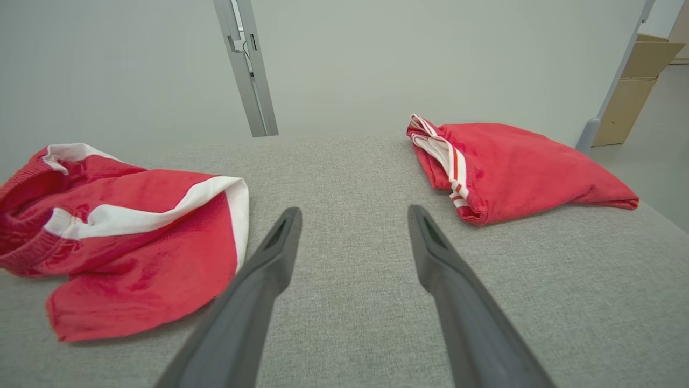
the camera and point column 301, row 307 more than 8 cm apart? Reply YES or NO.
YES
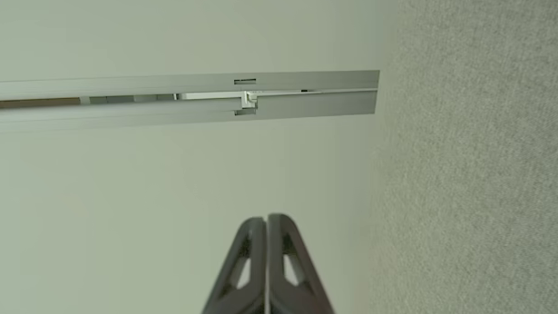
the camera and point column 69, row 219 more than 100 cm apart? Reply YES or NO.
NO
